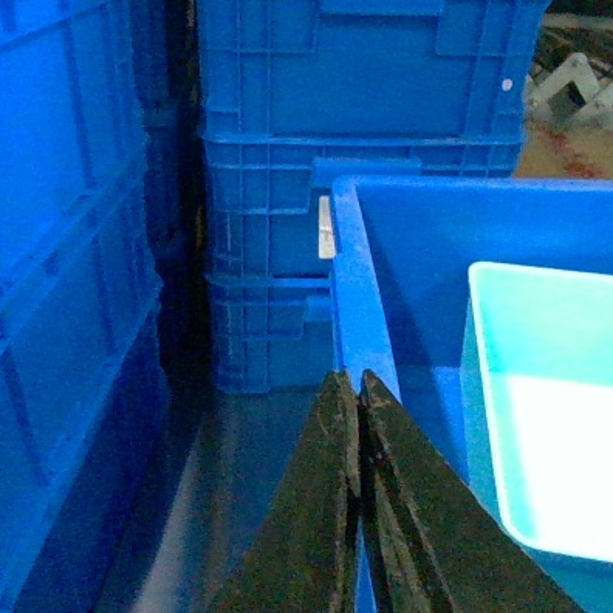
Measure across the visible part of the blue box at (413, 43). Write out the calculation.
Physical span ≈ 29.9 cm
Edge pixels: (198, 29), (533, 51)
Span in the image = √((533 - 198)² + (51 - 29)²) = 336 px
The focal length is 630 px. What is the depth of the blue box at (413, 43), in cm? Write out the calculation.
Distance = focal length · physical span / span in the image = 630 · 29.9 / 336 = 56.1 cm
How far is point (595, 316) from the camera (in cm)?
47.6
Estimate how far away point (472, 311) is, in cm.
43.1
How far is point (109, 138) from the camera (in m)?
0.49
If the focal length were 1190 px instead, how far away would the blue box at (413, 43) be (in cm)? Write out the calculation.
Distance = focal length · physical span / span in the image = 1190 · 29.9 / 336 = 105.9 cm
